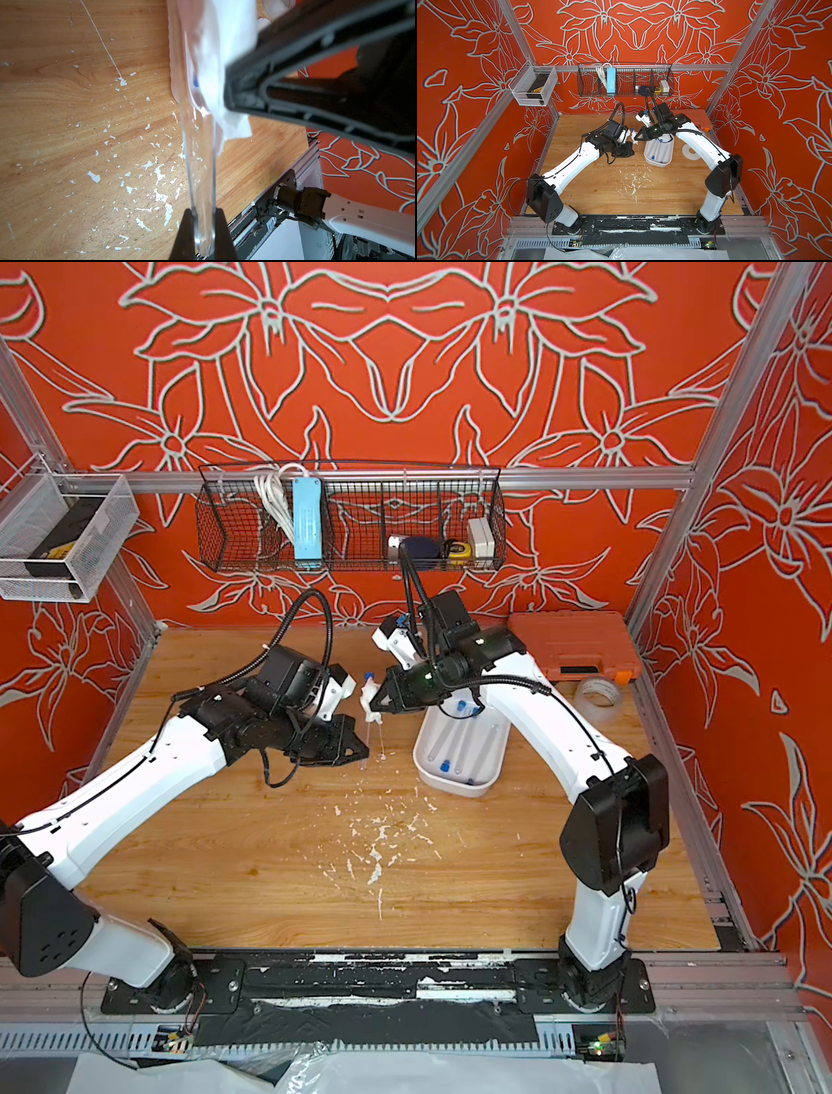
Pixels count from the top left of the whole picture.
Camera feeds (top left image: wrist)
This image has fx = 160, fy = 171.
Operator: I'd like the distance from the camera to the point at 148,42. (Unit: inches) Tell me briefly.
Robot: Maybe 10.5 in.
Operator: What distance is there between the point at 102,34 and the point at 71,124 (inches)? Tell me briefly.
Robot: Close to 5.1 in.
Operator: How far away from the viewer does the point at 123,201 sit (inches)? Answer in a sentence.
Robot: I'd say 9.9 in.
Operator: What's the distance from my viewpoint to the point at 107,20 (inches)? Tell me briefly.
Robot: Around 9.1 in.
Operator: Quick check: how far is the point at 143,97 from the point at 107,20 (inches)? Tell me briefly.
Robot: 4.5 in
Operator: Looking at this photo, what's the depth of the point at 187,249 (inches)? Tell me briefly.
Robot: About 2.6 in.
